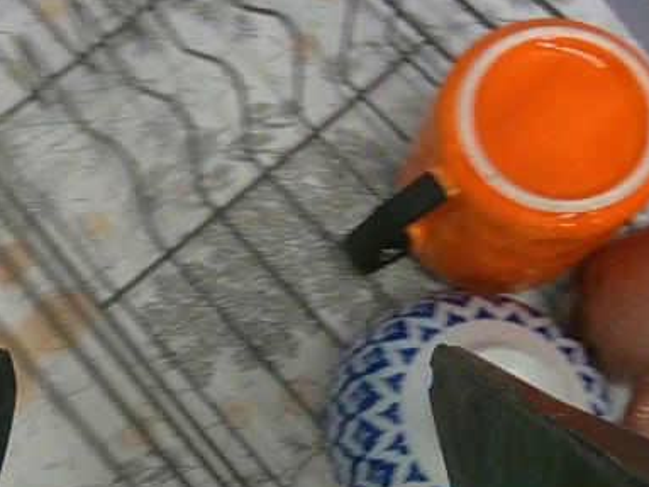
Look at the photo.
- What's the cup at (538,163)'s width? A rough figure will do.
- 74 mm.
- The cup at (538,163) or the dish rack at (173,63): which one is nearer the camera?
- The cup.
- So how far away from us is the blue patterned bowl at (378,426) in this picture? A rough figure will do.
- 274 mm.
- How long is the cup at (538,163) in reality? A rough figure will do.
- 110 mm.
- Find the real distance, not the image one, between the blue patterned bowl at (378,426) and the cup at (538,163). A rough figure will do.
- 110 mm.
